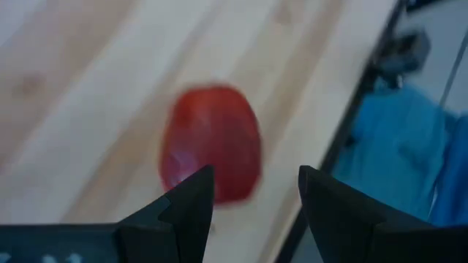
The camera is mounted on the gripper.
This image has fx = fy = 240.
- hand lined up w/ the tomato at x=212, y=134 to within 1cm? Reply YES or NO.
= NO
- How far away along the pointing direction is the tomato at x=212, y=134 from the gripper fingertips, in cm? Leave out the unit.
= 3.3
